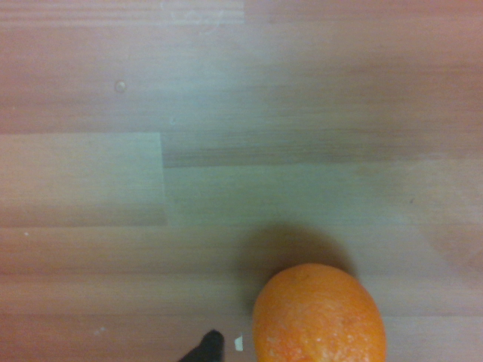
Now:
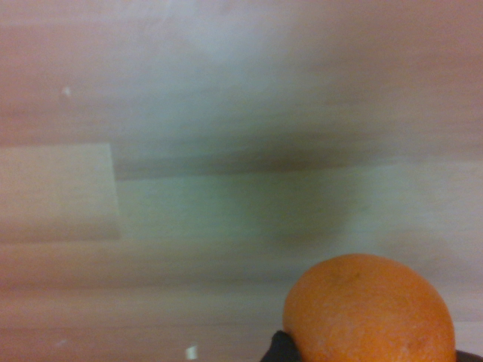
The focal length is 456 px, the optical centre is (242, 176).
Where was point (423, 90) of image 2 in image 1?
[429, 111]
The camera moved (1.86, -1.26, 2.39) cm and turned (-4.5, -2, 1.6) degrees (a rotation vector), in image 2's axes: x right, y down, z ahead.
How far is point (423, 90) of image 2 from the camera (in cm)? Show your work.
In image 1: (429, 111)
Lens distortion: small
With the camera's turn undone = (429, 111) rotated by (4.5, 2, -1.6) degrees = (448, 67)
Parallax in x = 448 - 423 = 25 px
Pixels from centre = 448 - 242 = 206 px
Depth = (focal length × move right - pixels from centre × move ahead) / parallax = (456 × 1.86 - 206 × 2.39) / 25 = (848.16 - 492.34) / 25 = 355.82 / 25 = 14.2 cm
